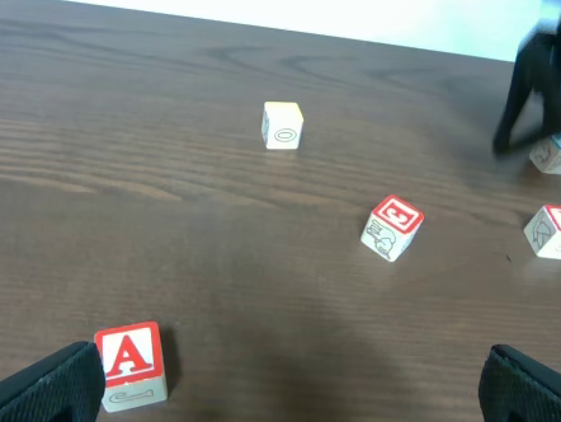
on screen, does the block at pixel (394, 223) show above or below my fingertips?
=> above
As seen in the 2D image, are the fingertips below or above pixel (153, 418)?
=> above
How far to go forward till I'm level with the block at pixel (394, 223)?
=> 0.185 meters
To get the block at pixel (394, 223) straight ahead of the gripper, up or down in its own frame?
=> down
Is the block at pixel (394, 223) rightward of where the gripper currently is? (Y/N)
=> Y
